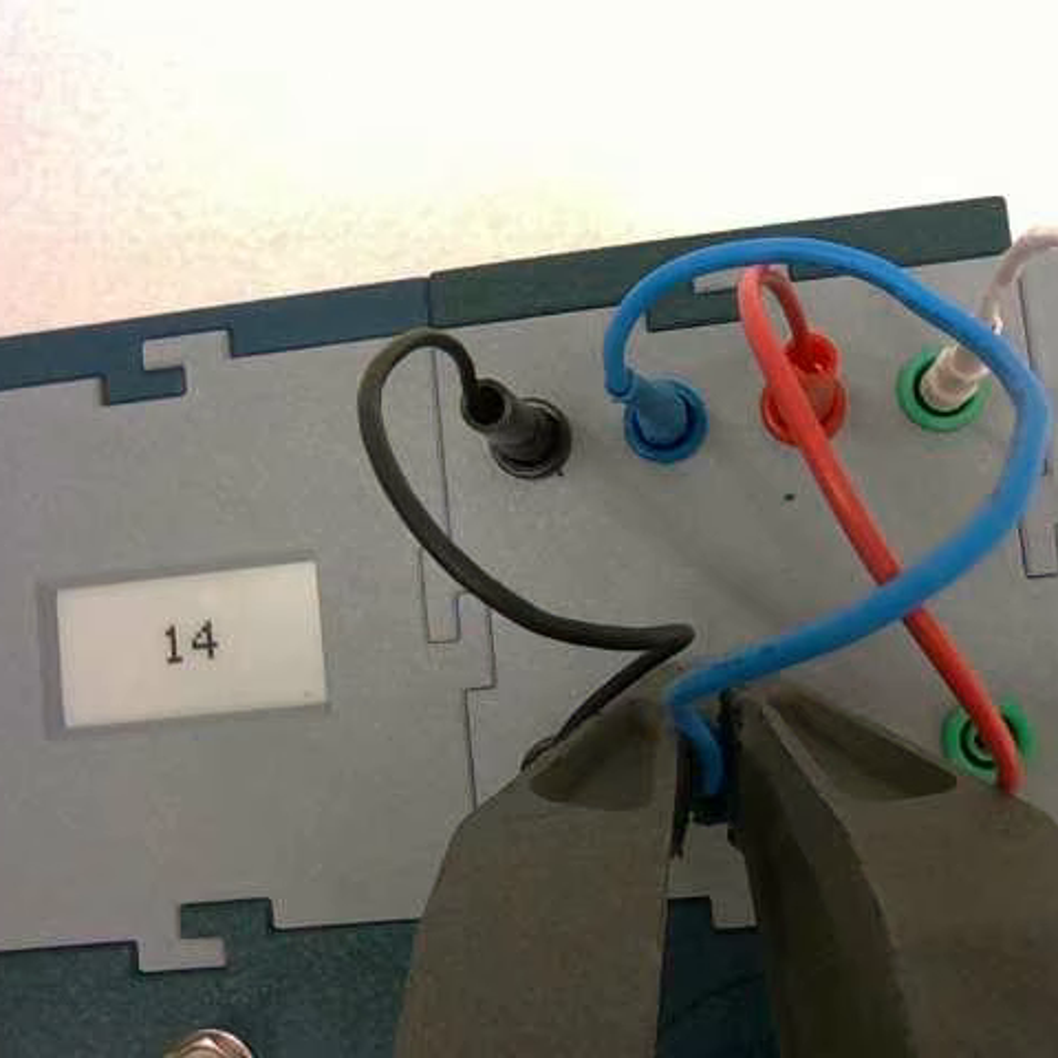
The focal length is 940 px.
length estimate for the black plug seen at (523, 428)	18 mm.
